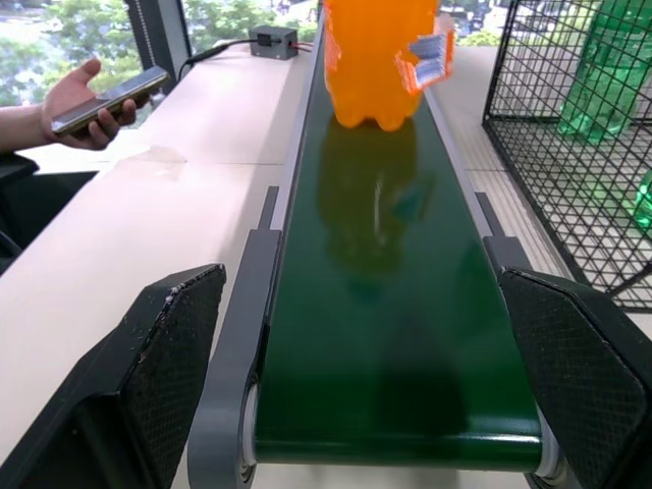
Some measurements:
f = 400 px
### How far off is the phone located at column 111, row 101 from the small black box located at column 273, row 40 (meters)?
0.233 metres

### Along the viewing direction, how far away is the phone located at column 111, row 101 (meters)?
0.523 metres

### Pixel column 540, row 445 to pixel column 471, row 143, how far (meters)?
0.325 metres

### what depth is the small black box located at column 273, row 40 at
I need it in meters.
0.560 metres

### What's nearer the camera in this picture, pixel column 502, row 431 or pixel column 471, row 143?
pixel column 502, row 431

